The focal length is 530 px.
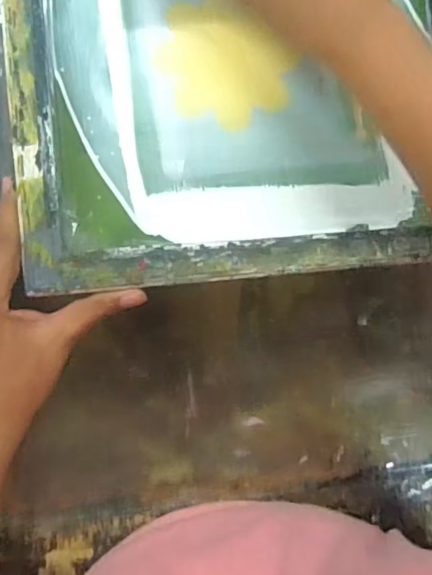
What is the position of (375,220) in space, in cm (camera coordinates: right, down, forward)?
(12.4, -5.5, 42.1)

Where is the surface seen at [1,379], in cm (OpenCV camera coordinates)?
(-13.3, 5.4, 33.4)

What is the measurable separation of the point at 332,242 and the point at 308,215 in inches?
1.89

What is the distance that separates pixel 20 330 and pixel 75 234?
0.078 meters

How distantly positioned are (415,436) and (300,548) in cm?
15.6

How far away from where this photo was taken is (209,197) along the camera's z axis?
15.66 inches

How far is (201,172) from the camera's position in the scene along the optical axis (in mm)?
394

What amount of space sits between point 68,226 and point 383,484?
1.019ft

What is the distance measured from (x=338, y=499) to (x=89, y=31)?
0.403 m

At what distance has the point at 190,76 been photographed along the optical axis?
15.12 inches

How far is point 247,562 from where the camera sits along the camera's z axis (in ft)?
1.099

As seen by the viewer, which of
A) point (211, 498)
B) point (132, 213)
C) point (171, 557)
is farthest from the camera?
point (211, 498)

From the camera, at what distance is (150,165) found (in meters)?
0.387

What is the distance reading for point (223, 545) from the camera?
360mm

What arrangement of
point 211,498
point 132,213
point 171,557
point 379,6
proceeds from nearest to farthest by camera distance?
point 379,6 < point 171,557 < point 132,213 < point 211,498

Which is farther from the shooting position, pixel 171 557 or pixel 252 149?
pixel 252 149

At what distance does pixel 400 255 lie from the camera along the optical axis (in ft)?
1.254

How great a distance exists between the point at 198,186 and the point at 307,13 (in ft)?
0.466

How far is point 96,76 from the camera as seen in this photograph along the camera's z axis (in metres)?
0.376

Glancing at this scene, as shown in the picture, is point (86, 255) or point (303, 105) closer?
point (86, 255)

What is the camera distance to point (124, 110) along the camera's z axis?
38.1 cm

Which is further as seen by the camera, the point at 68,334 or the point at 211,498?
the point at 211,498

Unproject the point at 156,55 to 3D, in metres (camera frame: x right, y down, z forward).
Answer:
(-0.045, -0.177, 0.380)
